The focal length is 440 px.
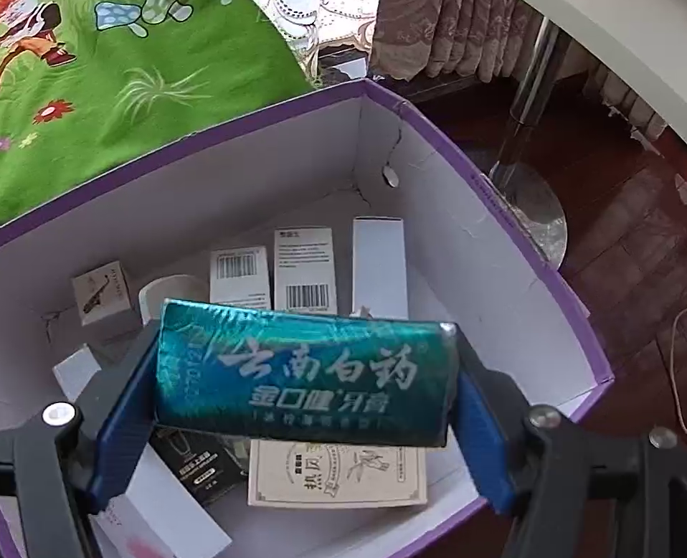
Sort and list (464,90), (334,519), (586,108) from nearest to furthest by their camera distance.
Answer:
(334,519) → (464,90) → (586,108)

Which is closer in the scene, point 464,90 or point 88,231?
point 88,231

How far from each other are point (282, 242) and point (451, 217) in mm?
114

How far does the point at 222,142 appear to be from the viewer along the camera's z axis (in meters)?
0.255

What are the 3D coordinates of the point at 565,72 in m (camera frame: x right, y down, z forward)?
(0.667, -0.571, 1.071)

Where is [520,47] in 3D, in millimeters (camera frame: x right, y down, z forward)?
(482, -584, 979)

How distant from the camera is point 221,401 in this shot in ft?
0.308

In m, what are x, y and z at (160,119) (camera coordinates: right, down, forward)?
(-0.118, -0.100, 0.253)

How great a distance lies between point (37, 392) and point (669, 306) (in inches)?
50.81

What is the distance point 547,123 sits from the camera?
1.207 m

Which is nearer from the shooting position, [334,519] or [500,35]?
[334,519]

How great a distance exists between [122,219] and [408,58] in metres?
0.914

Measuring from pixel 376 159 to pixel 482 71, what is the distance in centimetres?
89.5

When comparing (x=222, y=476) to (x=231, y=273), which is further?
(x=231, y=273)

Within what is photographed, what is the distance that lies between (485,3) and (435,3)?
123mm

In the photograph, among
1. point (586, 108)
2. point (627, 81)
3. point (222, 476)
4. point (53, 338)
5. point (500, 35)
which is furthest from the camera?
point (586, 108)

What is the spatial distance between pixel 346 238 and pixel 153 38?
0.732 feet

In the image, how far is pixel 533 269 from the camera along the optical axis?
22.5 cm

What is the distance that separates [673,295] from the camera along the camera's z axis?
0.966m

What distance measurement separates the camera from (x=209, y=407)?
3.69 inches

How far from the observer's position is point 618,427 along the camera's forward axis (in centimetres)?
80.4

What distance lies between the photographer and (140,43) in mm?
278

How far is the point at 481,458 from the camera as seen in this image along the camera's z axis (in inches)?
3.30
